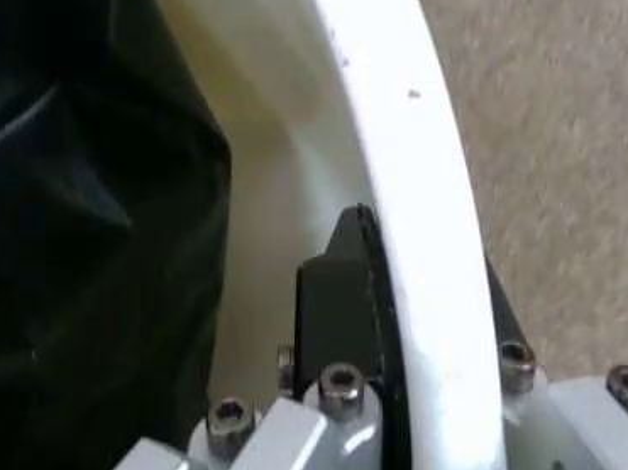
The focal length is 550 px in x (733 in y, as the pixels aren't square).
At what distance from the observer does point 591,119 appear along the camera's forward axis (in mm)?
334

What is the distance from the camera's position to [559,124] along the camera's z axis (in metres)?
0.339

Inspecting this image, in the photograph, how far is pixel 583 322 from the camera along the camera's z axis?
328 millimetres

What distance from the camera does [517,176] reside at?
1.128 ft

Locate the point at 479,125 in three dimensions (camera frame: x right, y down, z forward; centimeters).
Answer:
(10.6, -5.2, 35.2)

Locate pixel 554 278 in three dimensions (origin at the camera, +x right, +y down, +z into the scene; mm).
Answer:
(146, 20, 334)

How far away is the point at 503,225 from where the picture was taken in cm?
34.4

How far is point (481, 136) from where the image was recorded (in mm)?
351

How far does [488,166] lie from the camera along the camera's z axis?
0.349 meters

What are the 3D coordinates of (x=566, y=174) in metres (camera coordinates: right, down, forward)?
(0.155, -0.028, 0.336)

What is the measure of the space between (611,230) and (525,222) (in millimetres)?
49

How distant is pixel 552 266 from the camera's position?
0.335 m

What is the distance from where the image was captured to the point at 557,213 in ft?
1.102
